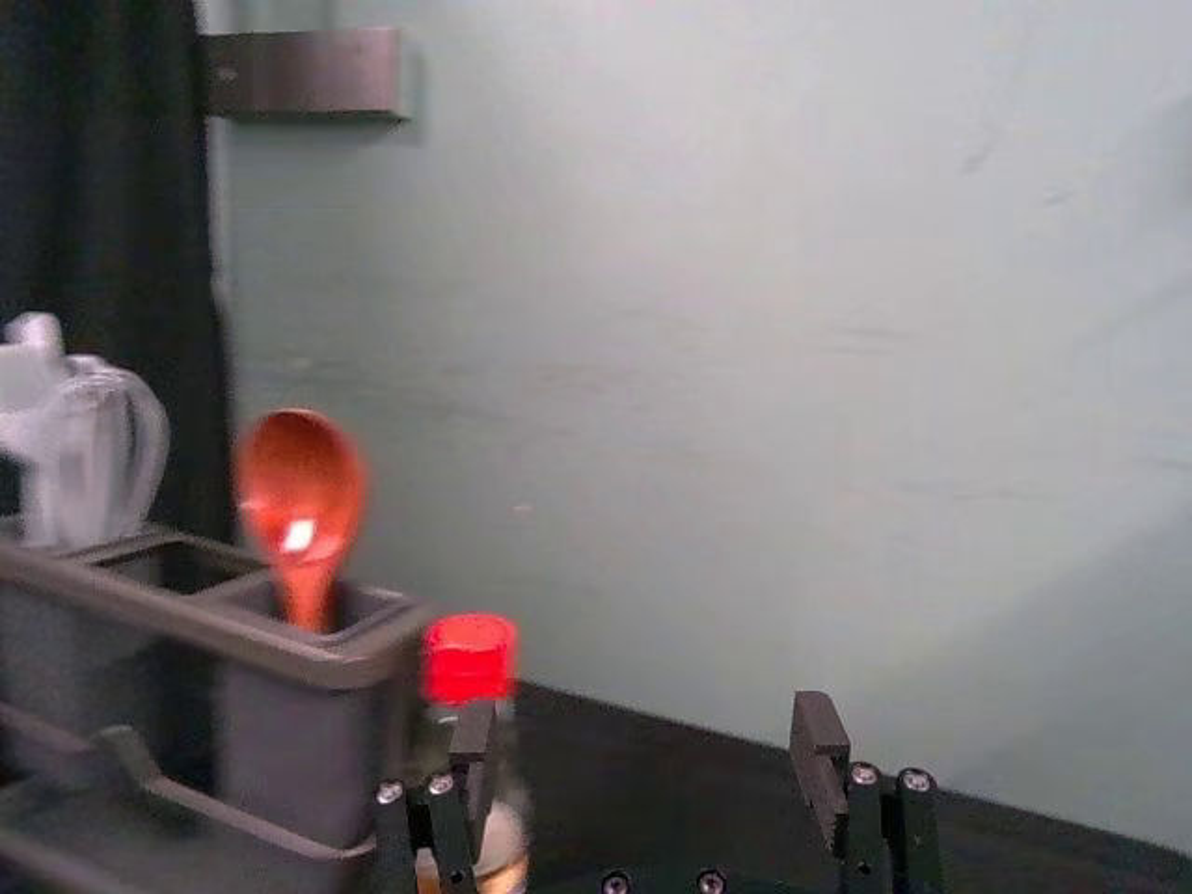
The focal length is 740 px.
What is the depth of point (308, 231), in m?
0.894
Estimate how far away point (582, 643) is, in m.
0.877
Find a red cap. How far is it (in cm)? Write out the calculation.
Location: (470, 652)
Endpoints: (426, 656), (513, 660)
Size in the image = √((513 − 426)² + (660 − 656)²) = 87 px
Actual size ≈ 3.1 cm
Depth = focal length × actual size / size in the image = 740 × 3.1 / 87 = 26.4 cm
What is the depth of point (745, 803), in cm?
44.5
